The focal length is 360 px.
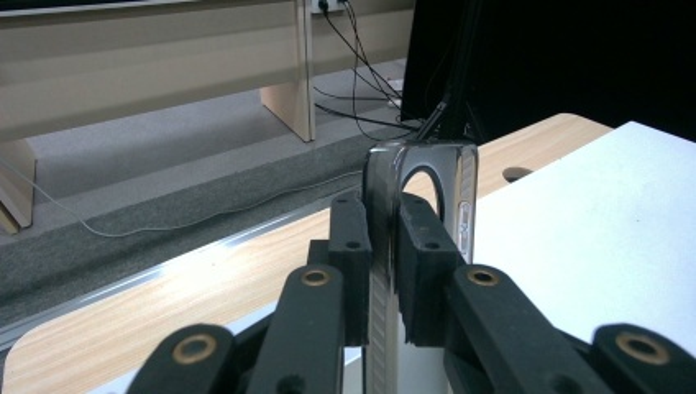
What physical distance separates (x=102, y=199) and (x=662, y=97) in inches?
75.57

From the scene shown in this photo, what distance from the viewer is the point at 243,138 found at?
184.0cm

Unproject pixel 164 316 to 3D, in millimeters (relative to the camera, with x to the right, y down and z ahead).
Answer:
(-157, 102, 305)

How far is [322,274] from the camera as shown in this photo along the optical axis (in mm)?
74

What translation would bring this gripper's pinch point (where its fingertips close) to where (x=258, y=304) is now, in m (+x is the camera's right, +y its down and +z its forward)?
(-0.089, 0.088, 0.202)

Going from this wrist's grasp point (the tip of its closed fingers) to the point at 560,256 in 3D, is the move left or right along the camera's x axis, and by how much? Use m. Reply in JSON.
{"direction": "right", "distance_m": 0.191}

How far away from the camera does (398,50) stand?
1.740 metres

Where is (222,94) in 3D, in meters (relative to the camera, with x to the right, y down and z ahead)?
(-0.514, -0.423, 1.458)

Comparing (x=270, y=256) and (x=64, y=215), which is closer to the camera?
(x=270, y=256)

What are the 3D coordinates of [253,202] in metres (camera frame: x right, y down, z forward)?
(-0.382, 0.021, 1.444)

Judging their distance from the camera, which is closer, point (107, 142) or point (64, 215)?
point (64, 215)

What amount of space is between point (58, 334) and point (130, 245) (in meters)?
1.113

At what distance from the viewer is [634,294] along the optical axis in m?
0.302

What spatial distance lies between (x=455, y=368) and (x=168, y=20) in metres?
1.457

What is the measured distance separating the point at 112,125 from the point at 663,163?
2.284m

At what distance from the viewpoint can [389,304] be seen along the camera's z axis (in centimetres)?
10.6

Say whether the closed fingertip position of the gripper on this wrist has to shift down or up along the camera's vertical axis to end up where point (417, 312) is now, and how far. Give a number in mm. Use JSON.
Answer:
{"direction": "down", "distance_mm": 19}

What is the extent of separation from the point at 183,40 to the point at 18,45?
457 millimetres

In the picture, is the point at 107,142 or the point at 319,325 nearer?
the point at 319,325

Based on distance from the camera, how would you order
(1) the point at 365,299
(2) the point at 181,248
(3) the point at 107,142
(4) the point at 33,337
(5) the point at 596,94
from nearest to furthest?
1. (1) the point at 365,299
2. (4) the point at 33,337
3. (5) the point at 596,94
4. (2) the point at 181,248
5. (3) the point at 107,142

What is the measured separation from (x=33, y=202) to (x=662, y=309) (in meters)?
1.914

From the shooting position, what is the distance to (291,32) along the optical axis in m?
1.450

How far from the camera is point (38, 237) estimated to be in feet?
4.220

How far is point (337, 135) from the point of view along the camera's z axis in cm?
185.9

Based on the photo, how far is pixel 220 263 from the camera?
0.351 meters

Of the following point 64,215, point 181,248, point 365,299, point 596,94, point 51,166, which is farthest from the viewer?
point 51,166

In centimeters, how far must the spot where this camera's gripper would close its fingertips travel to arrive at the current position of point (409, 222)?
2.3
